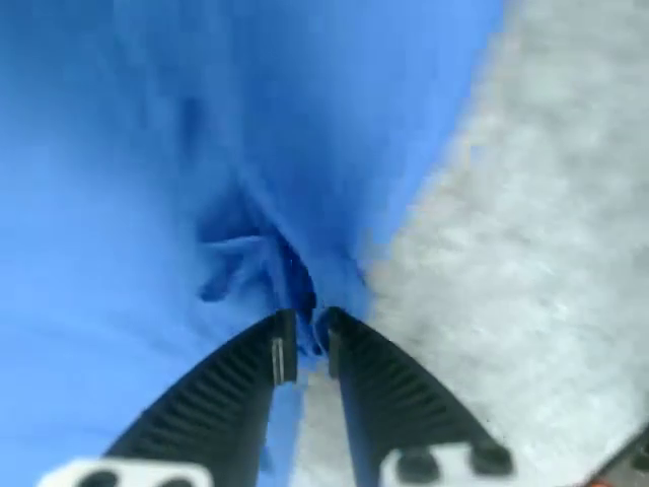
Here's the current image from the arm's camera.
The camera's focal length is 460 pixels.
What's the depth of pixel (613,145) in this frame?
~0.113 metres

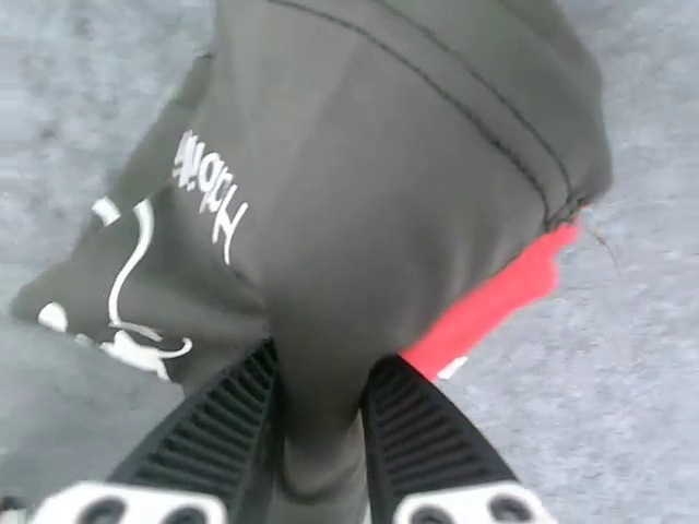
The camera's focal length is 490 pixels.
What's the depth of the red shirt near (492,311) in this frame?
~0.232 metres

